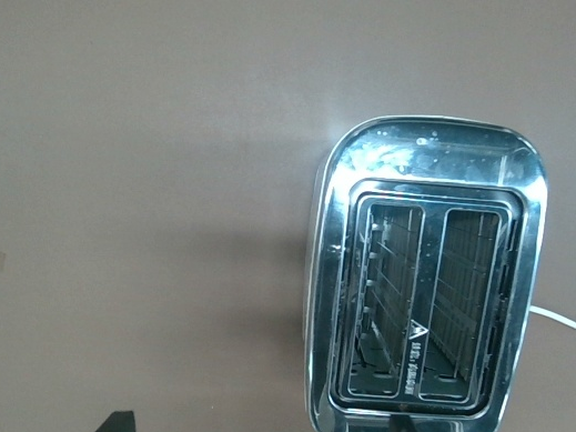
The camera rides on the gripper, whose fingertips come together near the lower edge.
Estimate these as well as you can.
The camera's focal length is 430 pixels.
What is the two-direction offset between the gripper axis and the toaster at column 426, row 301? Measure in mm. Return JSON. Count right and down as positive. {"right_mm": 104, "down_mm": -21}
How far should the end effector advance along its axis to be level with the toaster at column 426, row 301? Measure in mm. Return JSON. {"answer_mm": 138}
